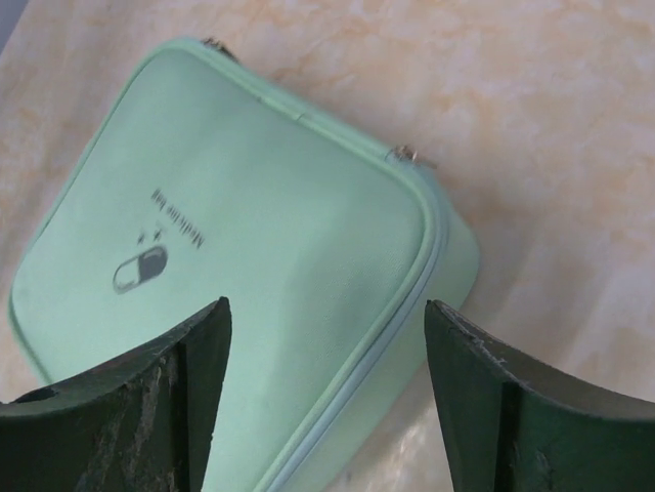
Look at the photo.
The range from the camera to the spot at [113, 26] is 517 mm.
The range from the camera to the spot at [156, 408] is 86 mm.
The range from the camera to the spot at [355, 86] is 335 mm.
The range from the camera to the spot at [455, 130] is 289 mm.
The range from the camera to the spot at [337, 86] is 343 mm.
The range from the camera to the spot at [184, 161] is 246 mm.
